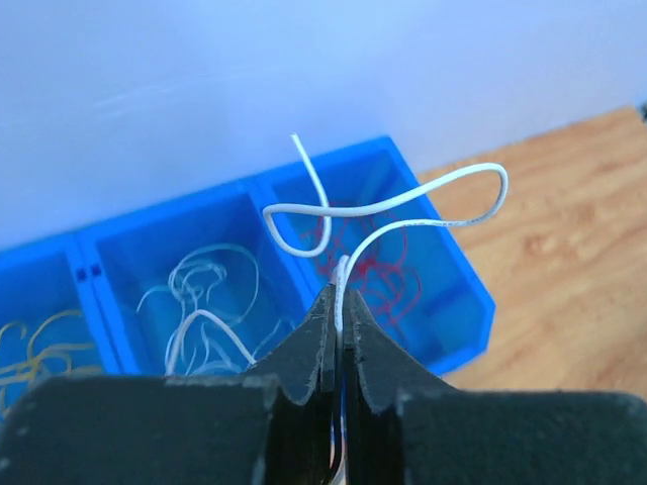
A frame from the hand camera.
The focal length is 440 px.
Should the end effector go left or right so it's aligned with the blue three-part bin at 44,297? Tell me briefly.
Going by the photo, left.
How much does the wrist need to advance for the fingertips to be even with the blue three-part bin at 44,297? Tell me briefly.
Looks like 12.3 centimeters.
